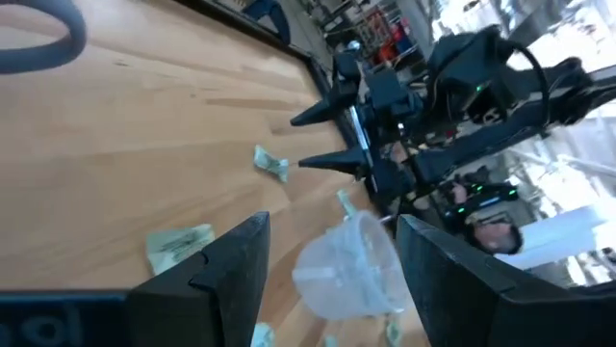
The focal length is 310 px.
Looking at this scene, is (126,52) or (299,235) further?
(299,235)

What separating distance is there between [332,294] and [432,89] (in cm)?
24.0

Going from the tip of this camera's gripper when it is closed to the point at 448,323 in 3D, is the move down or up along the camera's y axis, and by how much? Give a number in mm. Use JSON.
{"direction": "down", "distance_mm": 17}

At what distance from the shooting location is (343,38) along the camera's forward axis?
3711mm

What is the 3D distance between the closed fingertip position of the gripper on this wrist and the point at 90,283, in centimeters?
14.5

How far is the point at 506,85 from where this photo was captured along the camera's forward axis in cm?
35.2

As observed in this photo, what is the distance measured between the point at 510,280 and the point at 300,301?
273mm

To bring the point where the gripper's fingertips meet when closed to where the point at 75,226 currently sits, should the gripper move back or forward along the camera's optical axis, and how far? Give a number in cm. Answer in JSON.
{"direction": "forward", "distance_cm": 6.2}

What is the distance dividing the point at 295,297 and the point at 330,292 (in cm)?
3.5

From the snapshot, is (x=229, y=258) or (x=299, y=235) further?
(x=299, y=235)

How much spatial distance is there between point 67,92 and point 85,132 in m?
0.031

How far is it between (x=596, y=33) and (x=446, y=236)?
4.354 meters

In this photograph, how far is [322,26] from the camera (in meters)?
3.750

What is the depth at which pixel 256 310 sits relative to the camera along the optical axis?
8.9 centimetres

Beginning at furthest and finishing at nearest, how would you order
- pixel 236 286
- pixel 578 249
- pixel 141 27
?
1. pixel 578 249
2. pixel 141 27
3. pixel 236 286

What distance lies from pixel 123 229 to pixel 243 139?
18.8 cm

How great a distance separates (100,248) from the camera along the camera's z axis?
177 mm

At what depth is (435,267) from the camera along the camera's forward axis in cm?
8.2

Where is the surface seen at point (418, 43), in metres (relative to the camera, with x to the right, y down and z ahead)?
(1.223, -1.500, 3.508)

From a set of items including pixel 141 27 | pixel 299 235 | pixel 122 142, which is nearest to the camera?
pixel 122 142

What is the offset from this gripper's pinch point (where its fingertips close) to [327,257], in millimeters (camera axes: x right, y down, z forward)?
(8, 62, 204)

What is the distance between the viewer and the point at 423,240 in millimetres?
88

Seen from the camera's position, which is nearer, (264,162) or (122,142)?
(122,142)

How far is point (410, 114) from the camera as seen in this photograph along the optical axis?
12.70 inches

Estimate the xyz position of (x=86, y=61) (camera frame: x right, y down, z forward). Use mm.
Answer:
(-164, -84, 226)

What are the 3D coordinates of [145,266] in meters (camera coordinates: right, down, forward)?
(-0.104, 0.057, 0.195)

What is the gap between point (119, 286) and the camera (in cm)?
17.7
